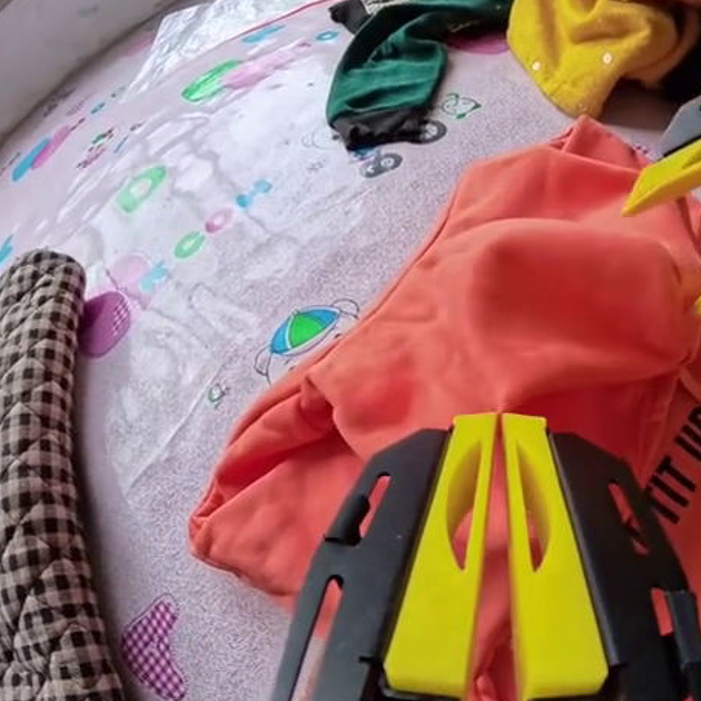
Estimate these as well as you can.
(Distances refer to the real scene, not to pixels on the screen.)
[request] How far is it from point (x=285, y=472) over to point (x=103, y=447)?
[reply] Approximately 24.9 centimeters
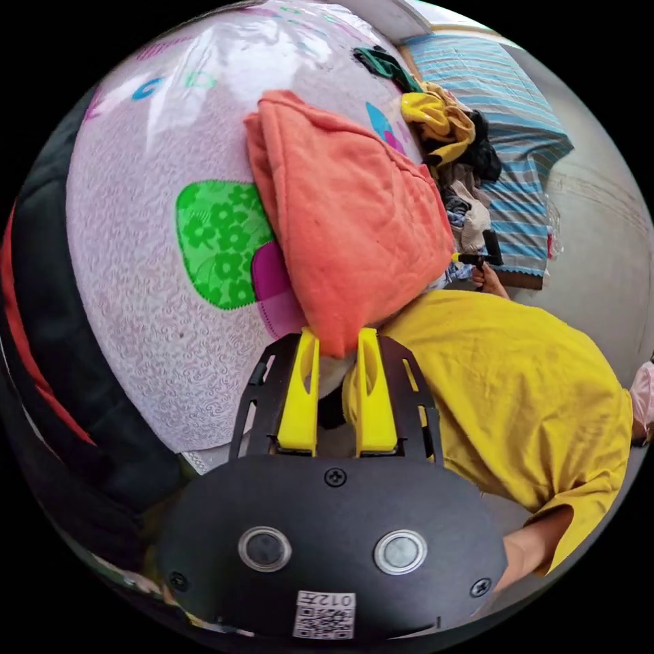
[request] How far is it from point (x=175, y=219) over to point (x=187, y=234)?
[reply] Approximately 1.6 centimeters
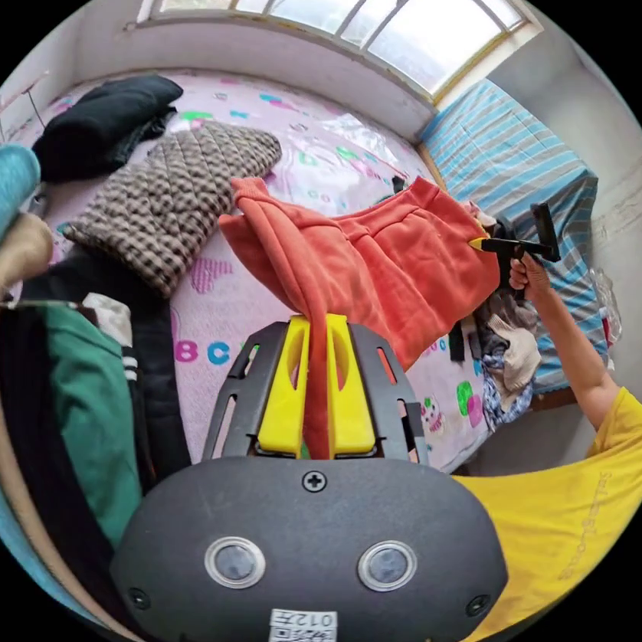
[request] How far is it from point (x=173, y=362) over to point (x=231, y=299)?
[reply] Approximately 16.4 centimeters
